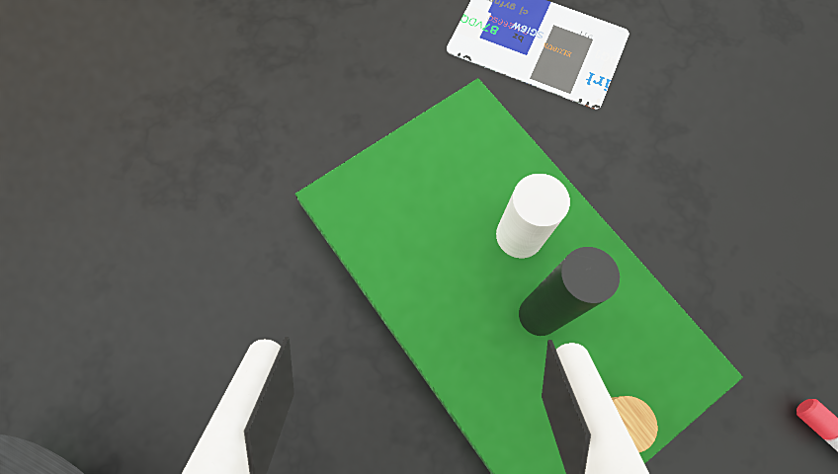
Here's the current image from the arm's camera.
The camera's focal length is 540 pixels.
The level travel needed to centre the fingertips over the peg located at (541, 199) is 8.0 centimetres.
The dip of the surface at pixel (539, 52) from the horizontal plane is 0 degrees.
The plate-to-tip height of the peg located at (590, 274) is 6.9 centimetres.
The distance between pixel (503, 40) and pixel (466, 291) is 14.2 centimetres.
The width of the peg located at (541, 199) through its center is 2.1 centimetres.
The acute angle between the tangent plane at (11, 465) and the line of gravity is 0 degrees.
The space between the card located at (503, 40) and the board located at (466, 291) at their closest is 1.6 centimetres.
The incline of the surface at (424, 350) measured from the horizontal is 0 degrees.
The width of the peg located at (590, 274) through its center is 1.8 centimetres.
